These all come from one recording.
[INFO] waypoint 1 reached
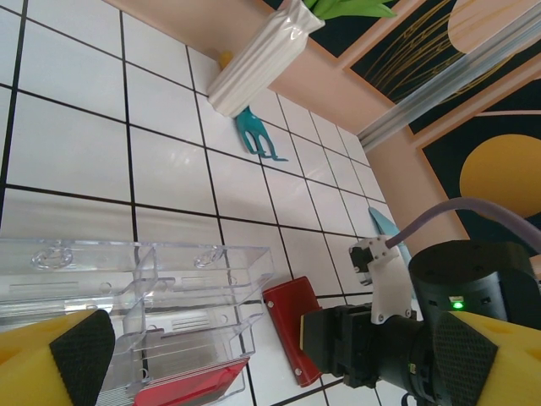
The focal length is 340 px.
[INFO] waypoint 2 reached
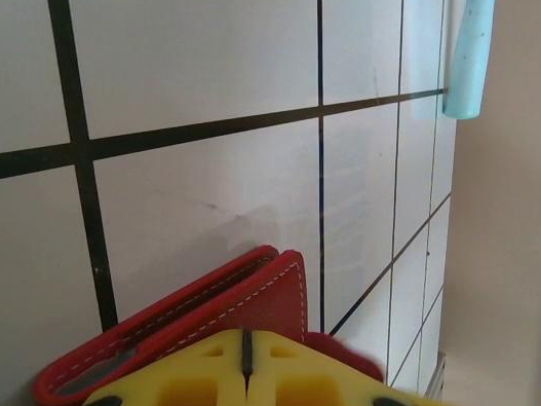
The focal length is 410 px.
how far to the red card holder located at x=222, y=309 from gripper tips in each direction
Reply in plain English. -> Approximately 0.6 cm left, 0.7 cm up and 0.6 cm forward.
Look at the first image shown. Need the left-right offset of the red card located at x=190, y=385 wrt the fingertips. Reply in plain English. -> Maybe 5.6 cm left.
